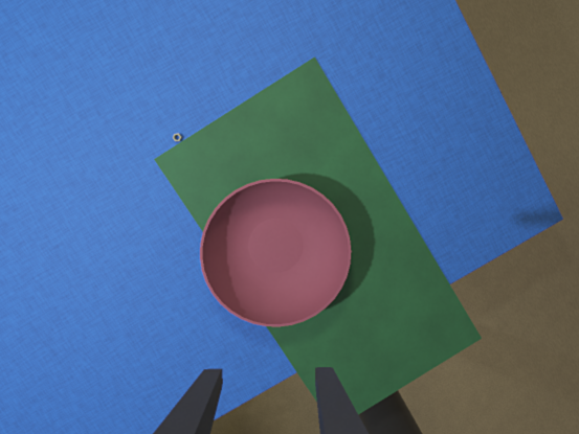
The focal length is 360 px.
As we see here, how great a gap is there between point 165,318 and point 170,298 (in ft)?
0.093

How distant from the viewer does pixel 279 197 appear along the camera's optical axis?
46.1cm

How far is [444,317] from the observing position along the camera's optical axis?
1.675 ft

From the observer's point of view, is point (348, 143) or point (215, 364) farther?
point (215, 364)

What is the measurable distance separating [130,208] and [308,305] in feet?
0.857

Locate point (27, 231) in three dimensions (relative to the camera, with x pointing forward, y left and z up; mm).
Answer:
(471, 338, -18)

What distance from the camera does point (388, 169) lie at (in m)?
0.481

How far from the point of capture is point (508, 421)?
1.541m

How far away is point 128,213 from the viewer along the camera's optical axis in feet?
1.555

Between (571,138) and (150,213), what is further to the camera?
(571,138)

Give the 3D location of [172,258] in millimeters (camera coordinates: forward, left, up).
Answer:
(485, 155, -55)

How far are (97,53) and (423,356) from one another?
0.586m

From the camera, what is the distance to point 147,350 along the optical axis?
50.0 cm

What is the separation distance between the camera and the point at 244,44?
452 millimetres

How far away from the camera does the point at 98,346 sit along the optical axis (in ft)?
1.628

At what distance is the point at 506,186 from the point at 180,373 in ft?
1.674
